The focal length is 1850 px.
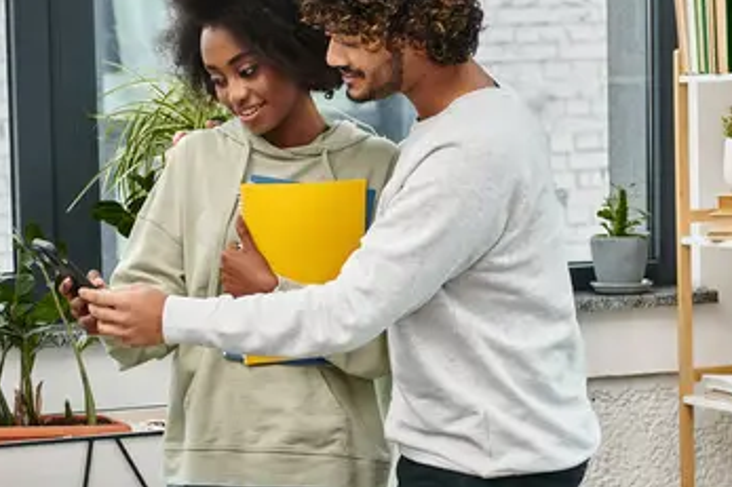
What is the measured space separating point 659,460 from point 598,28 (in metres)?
1.06

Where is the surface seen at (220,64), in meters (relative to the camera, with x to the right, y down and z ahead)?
(-0.21, -0.25, 2.62)

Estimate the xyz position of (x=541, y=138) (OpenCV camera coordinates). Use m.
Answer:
(0.23, -0.14, 2.45)

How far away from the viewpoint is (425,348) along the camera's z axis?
7.85 ft

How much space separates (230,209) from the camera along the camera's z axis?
8.62 feet

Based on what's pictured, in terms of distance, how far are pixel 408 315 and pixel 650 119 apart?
2.29 metres

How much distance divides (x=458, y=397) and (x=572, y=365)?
0.18 metres

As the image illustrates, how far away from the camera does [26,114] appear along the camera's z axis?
398 centimetres

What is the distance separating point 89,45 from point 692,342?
1.57m

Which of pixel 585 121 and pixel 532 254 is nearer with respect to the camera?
pixel 532 254

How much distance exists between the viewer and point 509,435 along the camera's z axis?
2355mm

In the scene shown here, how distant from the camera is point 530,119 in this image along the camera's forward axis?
8.01ft

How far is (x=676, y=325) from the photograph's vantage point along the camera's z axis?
443 centimetres

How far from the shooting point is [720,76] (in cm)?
403

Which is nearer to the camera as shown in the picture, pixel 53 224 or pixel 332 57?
pixel 332 57

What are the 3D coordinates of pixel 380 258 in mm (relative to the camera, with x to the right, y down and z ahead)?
(18, 19, 2320)

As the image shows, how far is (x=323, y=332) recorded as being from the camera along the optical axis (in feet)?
7.76

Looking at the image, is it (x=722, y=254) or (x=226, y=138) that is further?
(x=722, y=254)

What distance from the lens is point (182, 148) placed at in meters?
2.70

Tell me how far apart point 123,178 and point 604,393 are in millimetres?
1278

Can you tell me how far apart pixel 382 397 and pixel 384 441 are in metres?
0.08
